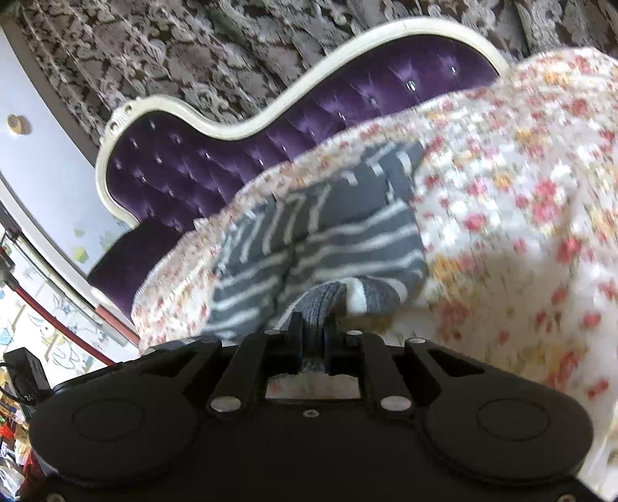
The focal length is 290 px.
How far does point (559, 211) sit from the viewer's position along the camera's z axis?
173 millimetres

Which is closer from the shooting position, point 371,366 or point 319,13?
point 371,366

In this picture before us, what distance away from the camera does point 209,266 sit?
0.523m

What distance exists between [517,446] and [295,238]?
13.72 inches

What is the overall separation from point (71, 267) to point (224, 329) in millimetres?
898

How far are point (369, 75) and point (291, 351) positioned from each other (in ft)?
1.995

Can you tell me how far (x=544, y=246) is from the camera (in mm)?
168

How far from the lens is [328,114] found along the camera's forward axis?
61.5 centimetres

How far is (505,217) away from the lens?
8.38 inches

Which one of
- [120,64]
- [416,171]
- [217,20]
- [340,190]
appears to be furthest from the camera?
[120,64]

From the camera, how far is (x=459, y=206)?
0.258 m

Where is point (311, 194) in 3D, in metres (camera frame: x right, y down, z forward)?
(-0.003, -0.093, 0.433)

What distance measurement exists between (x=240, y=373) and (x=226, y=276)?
378 mm

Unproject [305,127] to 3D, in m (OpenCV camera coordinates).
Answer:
(-0.018, -0.316, 0.661)

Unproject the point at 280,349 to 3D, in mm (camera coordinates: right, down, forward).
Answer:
(-11, 31, 93)

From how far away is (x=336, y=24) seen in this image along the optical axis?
48.6 centimetres

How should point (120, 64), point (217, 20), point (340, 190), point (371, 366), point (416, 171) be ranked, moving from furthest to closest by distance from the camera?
point (120, 64)
point (217, 20)
point (340, 190)
point (416, 171)
point (371, 366)

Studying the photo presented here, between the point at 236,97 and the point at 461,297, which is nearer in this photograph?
the point at 461,297

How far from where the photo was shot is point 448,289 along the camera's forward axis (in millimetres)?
212

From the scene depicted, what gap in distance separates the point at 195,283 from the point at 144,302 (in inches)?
11.81

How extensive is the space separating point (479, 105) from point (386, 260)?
1.139 ft

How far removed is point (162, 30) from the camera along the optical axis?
559 mm

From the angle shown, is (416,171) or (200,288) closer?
(416,171)
